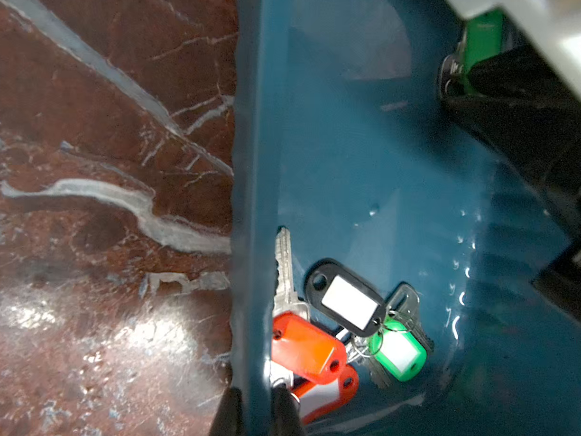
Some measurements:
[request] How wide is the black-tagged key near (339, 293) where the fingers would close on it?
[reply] Approx. 2 cm.
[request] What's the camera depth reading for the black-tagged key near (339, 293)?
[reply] Approx. 15 cm.
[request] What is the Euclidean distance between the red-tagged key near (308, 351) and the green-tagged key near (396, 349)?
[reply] Approx. 6 cm.
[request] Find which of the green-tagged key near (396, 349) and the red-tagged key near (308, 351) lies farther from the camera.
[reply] The green-tagged key.
